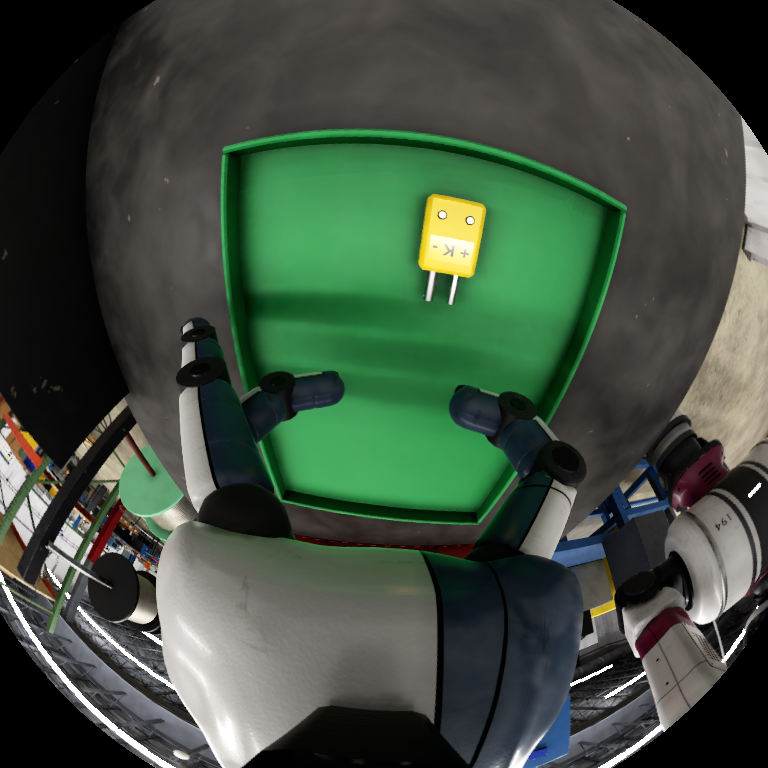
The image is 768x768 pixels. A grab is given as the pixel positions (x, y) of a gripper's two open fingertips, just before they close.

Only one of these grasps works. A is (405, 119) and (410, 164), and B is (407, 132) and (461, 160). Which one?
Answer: A

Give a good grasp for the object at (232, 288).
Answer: [[431, 171], [437, 120]]

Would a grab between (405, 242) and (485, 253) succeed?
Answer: Yes

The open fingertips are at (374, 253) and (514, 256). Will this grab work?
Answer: Yes

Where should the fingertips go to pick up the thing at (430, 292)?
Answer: [[395, 242], [493, 259]]

